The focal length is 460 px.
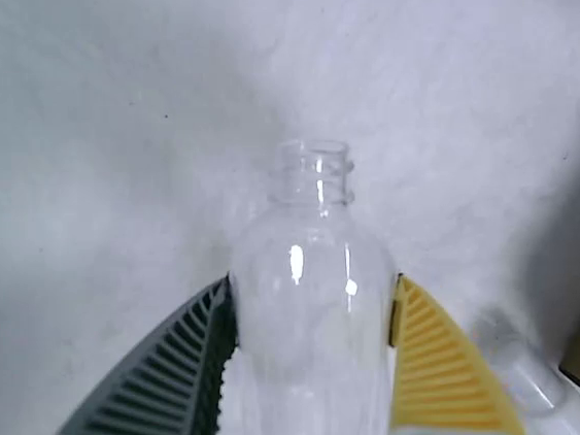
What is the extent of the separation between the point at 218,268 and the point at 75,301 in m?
0.054

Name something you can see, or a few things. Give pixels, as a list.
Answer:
- bottle (312, 223)

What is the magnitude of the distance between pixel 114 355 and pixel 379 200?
0.377ft

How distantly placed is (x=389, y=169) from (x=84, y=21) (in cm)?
12.1

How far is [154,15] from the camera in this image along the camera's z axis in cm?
16.6

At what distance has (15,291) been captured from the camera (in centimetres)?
17.0

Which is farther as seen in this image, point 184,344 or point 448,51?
point 448,51

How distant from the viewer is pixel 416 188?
175mm

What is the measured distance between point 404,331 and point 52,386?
137mm

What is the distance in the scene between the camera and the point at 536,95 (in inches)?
6.87

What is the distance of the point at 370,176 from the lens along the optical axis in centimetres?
17.4

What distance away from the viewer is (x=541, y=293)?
0.593 feet

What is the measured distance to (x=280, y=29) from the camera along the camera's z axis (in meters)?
0.168

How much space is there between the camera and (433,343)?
0.105 m

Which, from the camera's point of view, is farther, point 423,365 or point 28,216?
point 28,216

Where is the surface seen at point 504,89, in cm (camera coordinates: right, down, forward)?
(8.0, -4.8, 17.4)

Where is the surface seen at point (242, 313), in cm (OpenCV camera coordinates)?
(-1.3, 2.7, 13.1)

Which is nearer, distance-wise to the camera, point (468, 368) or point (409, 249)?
point (468, 368)
